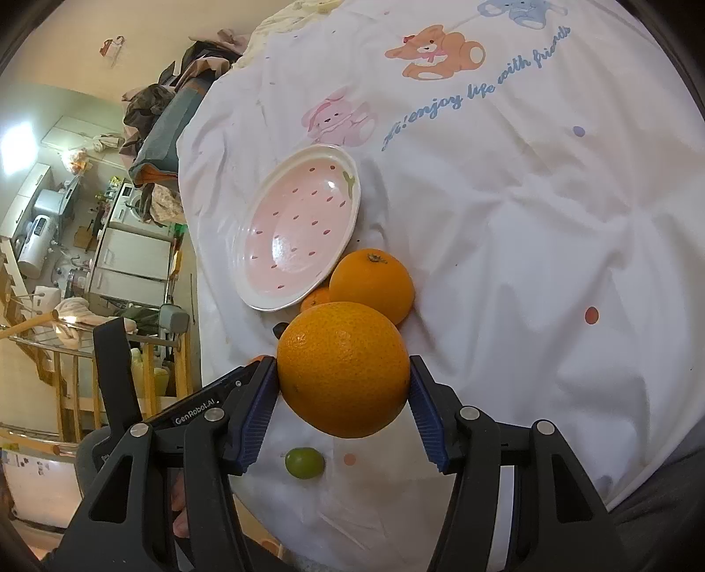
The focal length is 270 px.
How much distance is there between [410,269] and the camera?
0.20 meters

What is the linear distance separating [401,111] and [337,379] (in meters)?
0.25

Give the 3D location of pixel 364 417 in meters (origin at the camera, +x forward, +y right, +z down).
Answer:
(0.095, 0.008, 0.047)

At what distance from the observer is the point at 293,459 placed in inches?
7.67

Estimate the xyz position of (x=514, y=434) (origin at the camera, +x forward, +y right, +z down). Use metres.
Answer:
(0.066, 0.056, 0.046)

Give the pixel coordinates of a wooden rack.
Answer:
(65,352)

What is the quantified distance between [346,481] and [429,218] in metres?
0.21

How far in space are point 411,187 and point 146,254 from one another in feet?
9.06

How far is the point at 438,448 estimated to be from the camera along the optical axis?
0.07m

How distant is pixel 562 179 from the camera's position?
0.423ft

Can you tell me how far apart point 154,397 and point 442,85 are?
1808 mm

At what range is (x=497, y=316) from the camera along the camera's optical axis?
145 mm

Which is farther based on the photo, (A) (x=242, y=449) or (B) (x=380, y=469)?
(B) (x=380, y=469)

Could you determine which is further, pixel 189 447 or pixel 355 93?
pixel 355 93

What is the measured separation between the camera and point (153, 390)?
4.116ft

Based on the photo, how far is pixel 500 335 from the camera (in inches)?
5.55

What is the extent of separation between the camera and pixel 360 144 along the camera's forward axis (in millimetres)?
261

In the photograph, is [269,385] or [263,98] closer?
[269,385]
